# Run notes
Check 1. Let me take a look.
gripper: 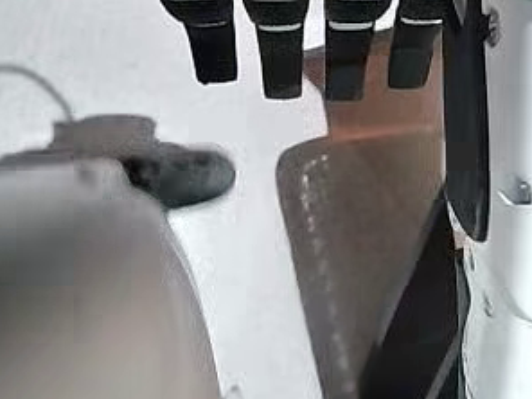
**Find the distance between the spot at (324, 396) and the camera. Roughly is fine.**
~701 mm.

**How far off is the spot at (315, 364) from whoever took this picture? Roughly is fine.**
~695 mm.

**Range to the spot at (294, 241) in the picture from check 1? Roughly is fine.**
~678 mm.

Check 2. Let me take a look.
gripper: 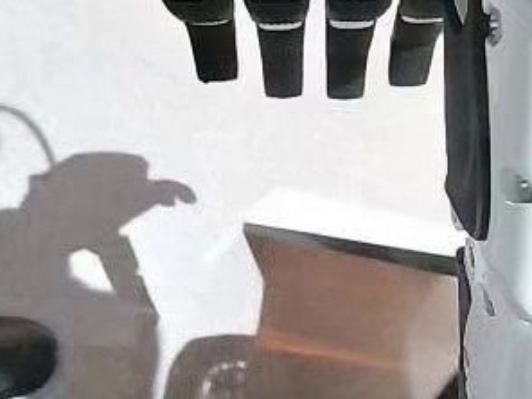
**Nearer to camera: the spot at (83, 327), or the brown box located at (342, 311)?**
The spot at (83, 327).

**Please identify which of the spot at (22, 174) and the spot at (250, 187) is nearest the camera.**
The spot at (22, 174).

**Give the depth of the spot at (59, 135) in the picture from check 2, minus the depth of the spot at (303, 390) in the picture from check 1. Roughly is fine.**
-148 mm.

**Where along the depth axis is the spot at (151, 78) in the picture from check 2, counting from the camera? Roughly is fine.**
~585 mm.

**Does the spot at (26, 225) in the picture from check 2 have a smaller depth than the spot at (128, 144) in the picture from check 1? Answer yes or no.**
Yes.

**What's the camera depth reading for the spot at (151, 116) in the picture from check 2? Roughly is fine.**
~579 mm.

